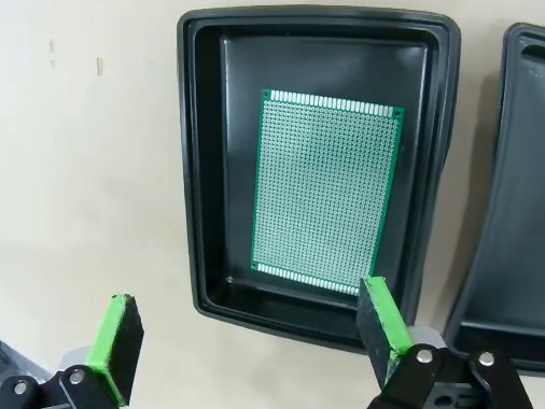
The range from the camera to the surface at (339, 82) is 19.7 cm.
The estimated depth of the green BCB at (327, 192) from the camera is 22.2 cm.
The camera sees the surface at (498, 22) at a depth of 15.8 cm.
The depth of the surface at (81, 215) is 30.6 cm.
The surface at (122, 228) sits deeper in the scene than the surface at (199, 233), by 6.4 cm.
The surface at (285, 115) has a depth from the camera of 21.5 cm.
